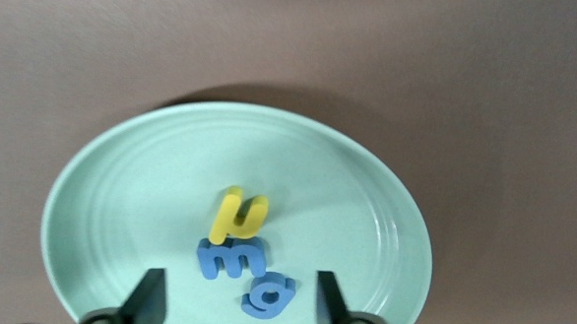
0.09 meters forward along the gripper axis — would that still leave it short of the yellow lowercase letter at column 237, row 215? No.
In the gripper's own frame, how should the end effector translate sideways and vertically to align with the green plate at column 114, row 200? Move the gripper 70 millimeters to the left and 34 millimeters up.
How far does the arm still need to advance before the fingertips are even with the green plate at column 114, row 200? About 43 millimeters, forward only.
